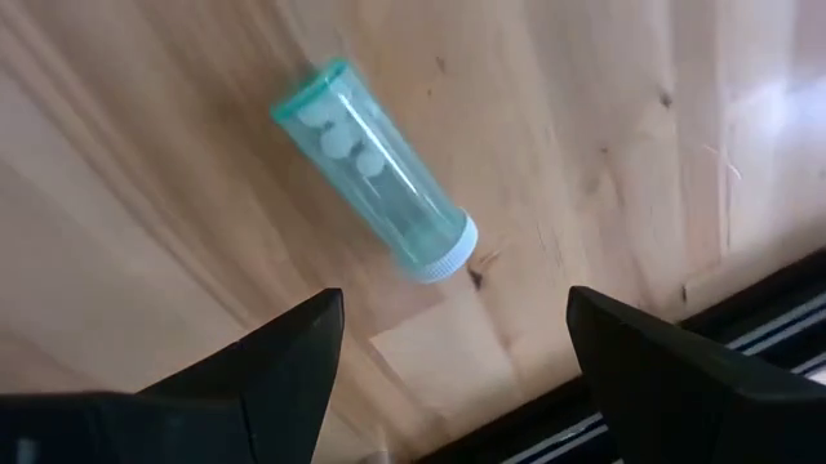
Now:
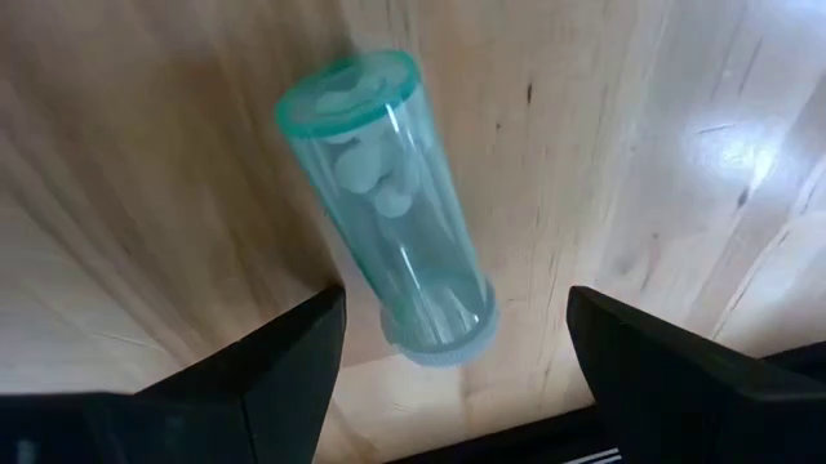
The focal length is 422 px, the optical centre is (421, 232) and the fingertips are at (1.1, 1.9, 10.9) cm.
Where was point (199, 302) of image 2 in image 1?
[263, 283]
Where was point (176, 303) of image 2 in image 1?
[248, 282]
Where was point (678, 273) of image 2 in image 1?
[646, 181]
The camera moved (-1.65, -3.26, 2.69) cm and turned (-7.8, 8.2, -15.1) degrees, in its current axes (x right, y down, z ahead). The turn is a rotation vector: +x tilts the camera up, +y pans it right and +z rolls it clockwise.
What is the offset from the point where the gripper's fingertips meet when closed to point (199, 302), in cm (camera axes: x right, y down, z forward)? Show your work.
Same point in image 1: (263, 283)
Lens distortion: small
Corrected for the turn = (263, 283) rotated by (7.8, -8.2, 15.1) degrees = (190, 173)
Parallax in y = 173 - 302 = -129 px
Pixels from centre = 173 - 232 = -59 px
Depth = (focal length * move down - pixels from centre * move ahead) / parallax = (422 * (-3.26) - (-59) * 2.69) / (-129) = (-1375.72 - (-158.71)) / (-129) = -1217.01 / (-129) = 9.4 cm
Right of the camera = (x - centre x) * depth / focal length = (199 - 421) * 9.4 / 422 = -4.9 cm
Down from the camera = (y - centre y) * depth / focal length = (302 - 232) * 9.4 / 422 = 1.6 cm
Offset = (right, down, depth) - fingertips = (-4.9, 1.6, 9.4) - (1.1, 1.9, 10.9) = (-6.0, -0.3, -1.5) cm
Between the fingers? no
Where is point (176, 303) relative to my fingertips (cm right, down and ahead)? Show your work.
Same point in image 1: (248, 282)
Lens distortion: small
Corrected for the turn = (248, 282) rotated by (7.8, -8.2, 15.1) degrees = (173, 168)
Parallax in y = 168 - 303 = -135 px
Pixels from centre = 168 - 232 = -64 px
Depth = (focal length * move down - pixels from centre * move ahead) / parallax = (422 * (-3.26) - (-64) * 2.69) / (-135) = (-1375.72 - (-172.16)) / (-135) = -1203.56 / (-135) = 8.9 cm
Right of the camera = (x - centre x) * depth / focal length = (176 - 421) * 8.9 / 422 = -5.2 cm
Down from the camera = (y - centre y) * depth / focal length = (303 - 232) * 8.9 / 422 = 1.5 cm
Offset = (right, down, depth) - fingertips = (-5.2, 1.5, 8.9) - (1.1, 1.9, 10.9) = (-6.3, -0.4, -2.0) cm
Between the fingers? no
